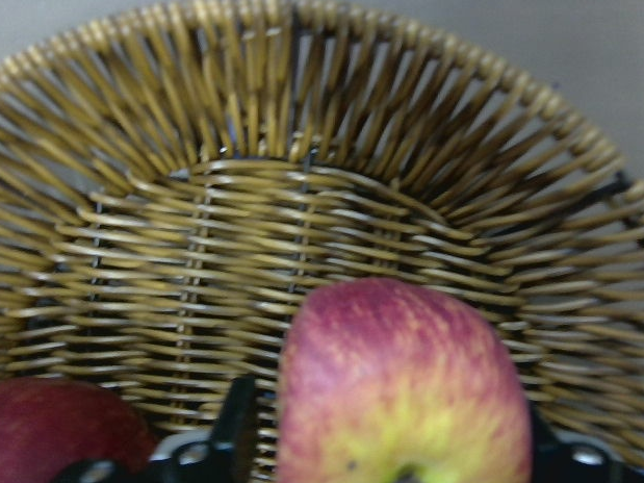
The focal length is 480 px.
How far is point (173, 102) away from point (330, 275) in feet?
0.24

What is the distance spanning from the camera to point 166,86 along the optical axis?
0.14 meters

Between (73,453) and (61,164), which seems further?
(61,164)

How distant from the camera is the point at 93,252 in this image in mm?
159

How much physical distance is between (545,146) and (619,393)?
0.280 ft

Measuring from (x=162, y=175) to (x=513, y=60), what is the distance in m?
0.12

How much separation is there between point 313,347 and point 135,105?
0.297 feet

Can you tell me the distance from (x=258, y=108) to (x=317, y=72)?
23 millimetres

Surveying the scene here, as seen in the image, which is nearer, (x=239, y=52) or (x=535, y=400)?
(x=239, y=52)

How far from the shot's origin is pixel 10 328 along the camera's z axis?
0.525 feet

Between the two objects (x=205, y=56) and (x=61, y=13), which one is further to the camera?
(x=61, y=13)

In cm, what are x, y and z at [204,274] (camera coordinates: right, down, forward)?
(-3.9, 1.1, 16.0)

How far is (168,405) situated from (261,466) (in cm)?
7.1

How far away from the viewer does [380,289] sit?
0.392ft

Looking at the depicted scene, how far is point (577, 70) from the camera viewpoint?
0.15 metres

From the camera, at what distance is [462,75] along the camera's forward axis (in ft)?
0.42

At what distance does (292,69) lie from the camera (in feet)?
0.46

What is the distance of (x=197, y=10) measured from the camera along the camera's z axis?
12.3cm

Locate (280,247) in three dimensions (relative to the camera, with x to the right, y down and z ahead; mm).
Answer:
(-14, 2, 158)

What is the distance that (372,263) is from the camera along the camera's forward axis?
0.531ft

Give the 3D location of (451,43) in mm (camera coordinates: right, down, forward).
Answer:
(34, -52, 125)
